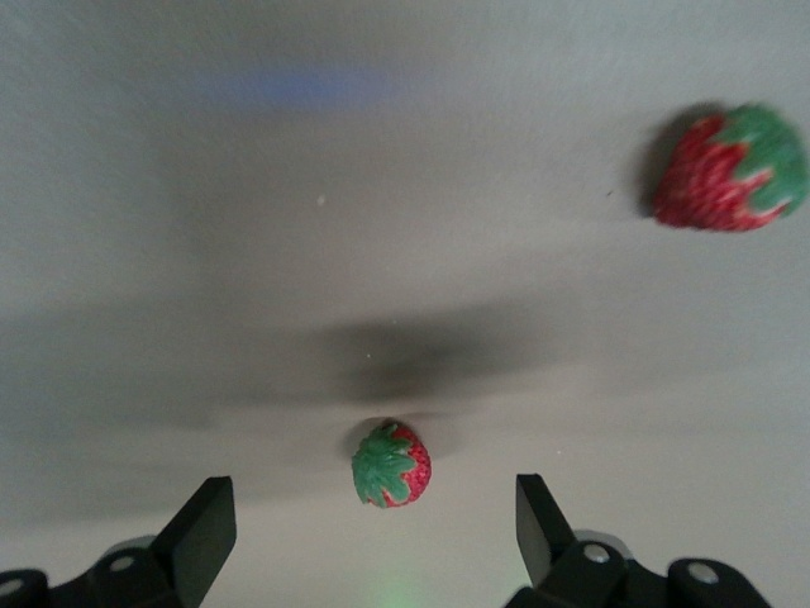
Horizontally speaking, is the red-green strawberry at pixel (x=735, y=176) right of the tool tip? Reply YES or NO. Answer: YES
